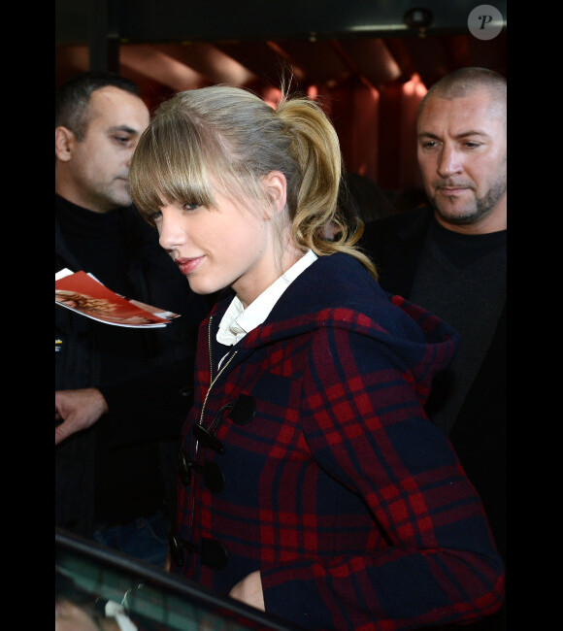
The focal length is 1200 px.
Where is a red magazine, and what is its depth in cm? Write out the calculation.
Pixel: (105, 302)
Edges: (54, 284), (166, 324)
Apparent size = √((166 − 54)² + (324 − 284)²) = 119 px
Physical size ≈ 18.5 cm
Distance from the camera = focal length × physical size / apparent size = 1200 × 18.5 / 119 = 186.6 cm
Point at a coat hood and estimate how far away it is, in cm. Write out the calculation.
Pixel: (357, 315)
Edges: (221, 300), (456, 343)
Apparent size = √((456 − 221)² + (343 − 300)²) = 239 px
Physical size ≈ 29.3 cm
Distance from the camera = focal length × physical size / apparent size = 1200 × 29.3 / 239 = 147.1 cm
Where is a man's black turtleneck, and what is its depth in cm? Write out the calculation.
Pixel: (116, 362)
Edges: (90, 211), (131, 516)
Apparent size = √((131 − 90)² + (516 − 211)²) = 308 px
Physical size ≈ 55.9 cm
Distance from the camera = focal length × physical size / apparent size = 1200 × 55.9 / 308 = 217.8 cm
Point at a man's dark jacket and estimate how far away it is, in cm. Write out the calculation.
Pixel: (488, 381)
Edges: (395, 215), (503, 555)
Apparent size = √((503 − 395)² + (555 − 215)²) = 357 px
Physical size ≈ 60.2 cm
Distance from the camera = focal length × physical size / apparent size = 1200 × 60.2 / 357 = 202.4 cm
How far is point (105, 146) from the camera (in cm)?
248.6
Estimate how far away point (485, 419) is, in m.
2.002
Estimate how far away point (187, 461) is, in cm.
154.7
